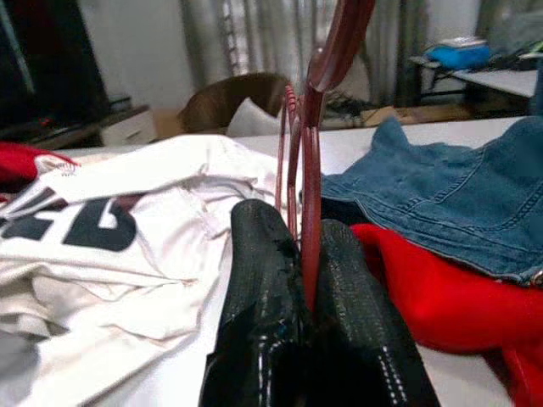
In camera coordinates, the spot at pixel column 91, row 219 has a depth of 0.32 metres.
The estimated depth of the spot at pixel column 487, row 224 from the camera is 0.28 metres.
Along the camera's viewing axis, the spot at pixel column 22, row 204 is 0.33 metres out.
